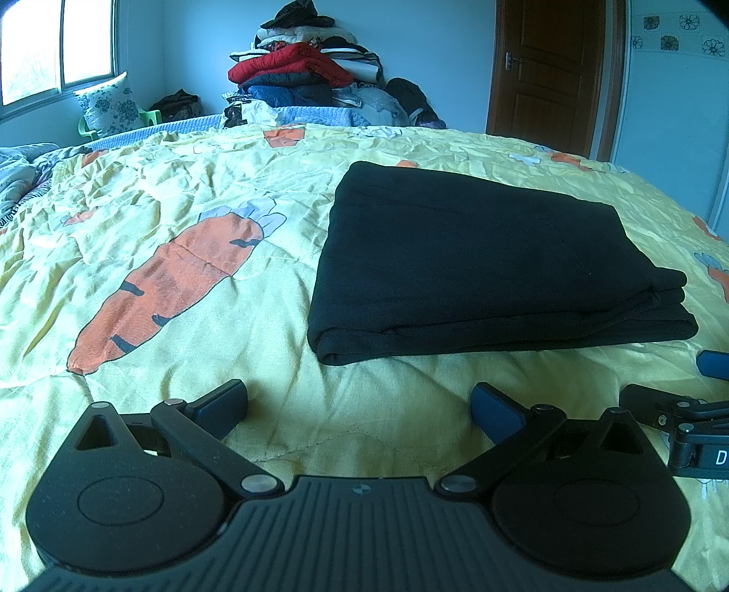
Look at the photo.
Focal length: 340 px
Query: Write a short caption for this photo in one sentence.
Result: A black gripper is held over a bed where a piece of dark cloth lies.
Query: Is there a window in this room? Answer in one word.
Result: Yes
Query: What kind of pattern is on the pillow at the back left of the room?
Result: Blue floral pattern
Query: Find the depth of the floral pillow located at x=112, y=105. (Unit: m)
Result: 1.36 m
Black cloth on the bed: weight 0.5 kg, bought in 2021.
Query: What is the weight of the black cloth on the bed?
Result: 0.5 kg
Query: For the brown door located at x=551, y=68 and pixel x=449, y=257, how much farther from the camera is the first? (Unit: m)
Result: 1.45 m
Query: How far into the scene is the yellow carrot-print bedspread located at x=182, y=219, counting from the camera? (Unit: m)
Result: 0.29 m
